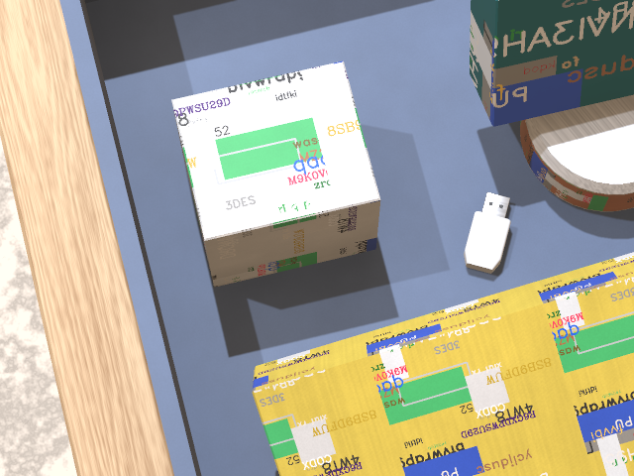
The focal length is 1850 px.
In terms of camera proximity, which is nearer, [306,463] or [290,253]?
[306,463]

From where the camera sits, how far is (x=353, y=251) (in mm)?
920

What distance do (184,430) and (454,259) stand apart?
203 mm

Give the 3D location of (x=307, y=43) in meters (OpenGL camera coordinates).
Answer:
(-0.005, 0.101, -0.961)

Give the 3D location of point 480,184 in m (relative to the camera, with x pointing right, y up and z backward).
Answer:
(0.083, 0.027, -0.938)

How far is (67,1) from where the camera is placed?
84.1cm

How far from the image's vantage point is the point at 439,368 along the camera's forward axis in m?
0.798

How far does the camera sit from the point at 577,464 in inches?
31.80

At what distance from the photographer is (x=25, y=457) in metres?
1.556

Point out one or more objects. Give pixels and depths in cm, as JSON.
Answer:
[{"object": "USB stick", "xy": [487, 234], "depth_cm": 91.9}]

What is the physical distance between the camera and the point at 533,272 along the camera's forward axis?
36.37 inches

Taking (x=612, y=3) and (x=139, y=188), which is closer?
(x=612, y=3)

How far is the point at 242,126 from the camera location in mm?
863

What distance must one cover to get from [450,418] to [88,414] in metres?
0.199

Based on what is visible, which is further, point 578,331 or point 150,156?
point 150,156

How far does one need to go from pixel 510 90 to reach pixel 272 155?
11.7 centimetres

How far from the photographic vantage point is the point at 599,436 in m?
0.805

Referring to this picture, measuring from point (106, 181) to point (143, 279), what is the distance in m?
0.048
